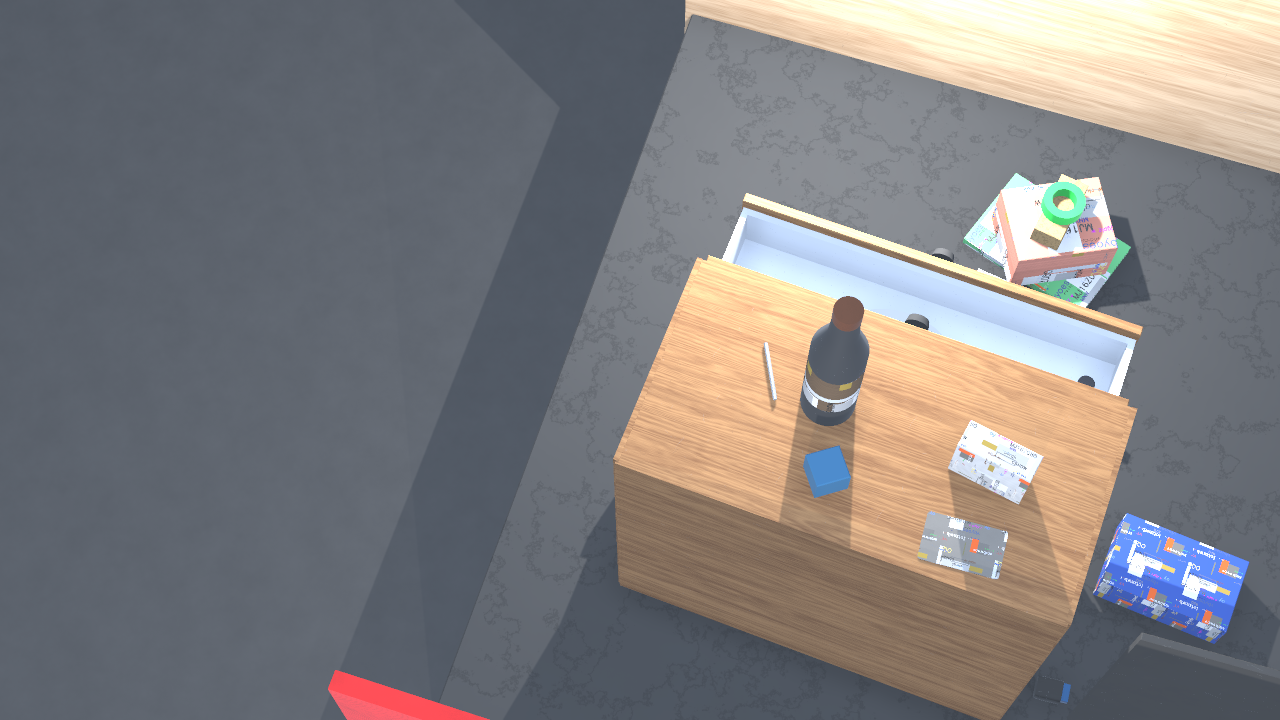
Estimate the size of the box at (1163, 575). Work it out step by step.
Physical size ≈ 16.6 cm
Edges: (1107, 553), (1235, 604)
Size in pixels = √((1235 − 1107)² + (604 − 553)²) = 138 px
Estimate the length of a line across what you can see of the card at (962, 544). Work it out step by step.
Physical size ≈ 8.4 cm
Edges: (923, 534), (1002, 555)
Size in pixels = √((1002 − 923)² + (555 − 534)²) = 82 px
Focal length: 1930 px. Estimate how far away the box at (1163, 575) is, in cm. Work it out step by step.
Depth = focal length × physical size ÷ size in pixels = 1930 × 16.6 ÷ 138 = 232.2 cm
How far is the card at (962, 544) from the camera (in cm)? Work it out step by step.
Depth = focal length × physical size ÷ size in pixels = 1930 × 8.4 ÷ 82 = 197.7 cm
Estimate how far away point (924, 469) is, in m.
2.044
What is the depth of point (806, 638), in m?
2.360
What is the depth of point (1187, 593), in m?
2.394
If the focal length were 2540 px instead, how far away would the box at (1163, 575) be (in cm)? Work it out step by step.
Depth = focal length × physical size ÷ size in pixels = 2540 × 16.6 ÷ 138 = 305.5 cm
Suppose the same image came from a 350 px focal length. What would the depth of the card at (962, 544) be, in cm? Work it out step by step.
Depth = focal length × physical size ÷ size in pixels = 350 × 8.4 ÷ 82 = 35.9 cm
